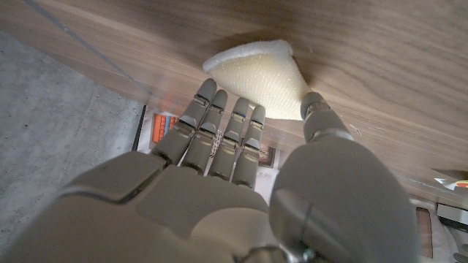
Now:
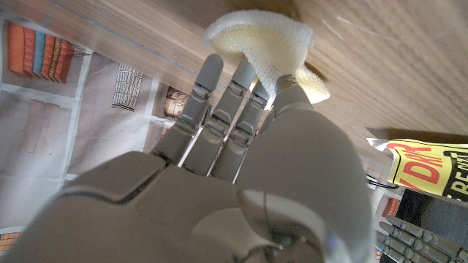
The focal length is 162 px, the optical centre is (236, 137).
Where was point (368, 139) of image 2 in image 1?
[437, 179]
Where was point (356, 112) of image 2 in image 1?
[414, 159]
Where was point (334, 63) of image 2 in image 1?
[382, 139]
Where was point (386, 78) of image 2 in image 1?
[423, 146]
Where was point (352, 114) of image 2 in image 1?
[411, 160]
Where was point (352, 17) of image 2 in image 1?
[385, 128]
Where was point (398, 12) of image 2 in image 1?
[409, 129]
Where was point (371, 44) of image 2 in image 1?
[401, 135]
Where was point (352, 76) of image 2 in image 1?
[398, 143]
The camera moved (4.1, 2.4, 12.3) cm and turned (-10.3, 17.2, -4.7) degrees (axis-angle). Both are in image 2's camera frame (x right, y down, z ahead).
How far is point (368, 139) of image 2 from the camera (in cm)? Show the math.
Match in image 1: (437, 179)
Lens distortion: small
Corrected for the turn = (437, 179) rotated by (10.3, -17.2, 4.7) degrees = (340, 153)
Parallax in x = 340 - 368 = -28 px
Pixels from centre = 340 - 236 = 104 px
Depth = (focal length × move right - pixels from centre × move ahead) / parallax = (162 × 4.1 - 104 × 12.3) / (-28) = (664.2 - 1279.2) / (-28) = -615 / (-28) = 22.0 cm
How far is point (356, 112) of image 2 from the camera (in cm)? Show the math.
Match in image 1: (414, 159)
Lens distortion: small
Corrected for the turn = (414, 159) rotated by (10.3, -17.2, 4.7) degrees = (329, 137)
Parallax in x = 329 - 356 = -27 px
Pixels from centre = 329 - 236 = 93 px
Depth = (focal length × move right - pixels from centre × move ahead) / parallax = (162 × 4.1 - 93 × 12.3) / (-27) = (664.2 - 1143.9) / (-27) = -479.7 / (-27) = 17.8 cm
